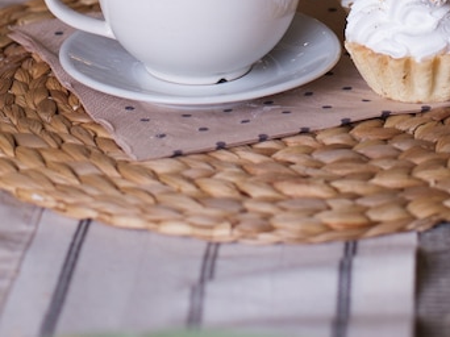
distance camera to the beige napkin at pixel (x=236, y=119): 86.7 centimeters.
estimated depth of the white saucer at pixel (x=259, y=82): 89.6 centimeters.
camera range to the cupcake at pixel (x=419, y=44): 86.9 centimeters.
the beige napkin at pixel (x=236, y=119) / the cupcake at pixel (x=419, y=44) distance: 10.1 centimeters.
range to the spot at pixel (x=394, y=73): 87.0 centimeters.
true distance the white saucer at pixel (x=259, y=82) to the white frosting swirl at pixel (x=412, y=23): 8.8 centimeters.
the white frosting swirl at pixel (x=412, y=23) range from camera: 87.2 centimeters.
distance between the spot at pixel (x=44, y=162) and the spot at pixel (x=28, y=77): 9.6 centimeters.
